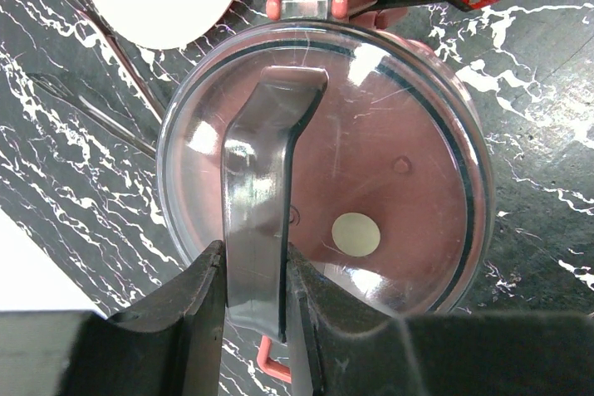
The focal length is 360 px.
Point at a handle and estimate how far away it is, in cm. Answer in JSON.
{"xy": [267, 124], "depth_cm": 11.0}
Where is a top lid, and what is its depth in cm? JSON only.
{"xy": [392, 163], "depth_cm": 13.4}
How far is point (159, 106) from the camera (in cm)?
39.1
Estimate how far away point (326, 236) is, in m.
0.155
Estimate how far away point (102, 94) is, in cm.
42.8
